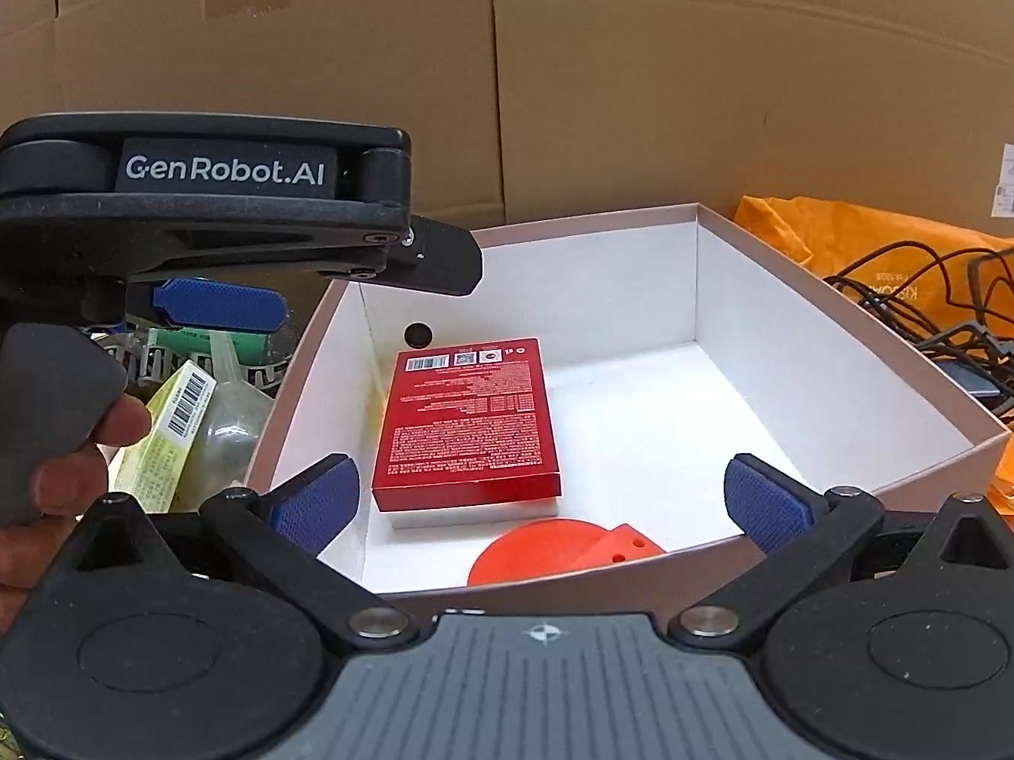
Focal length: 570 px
Q: What width must the gripper clear to close on the red carton? No need to be exact.
A: 100 millimeters
Q: Looking at this photo, what's the depth of the red carton? No need to be exact.
A: 317 millimeters
Q: How far does the camera sit from the white box? No need to be exact.
A: 243 millimeters
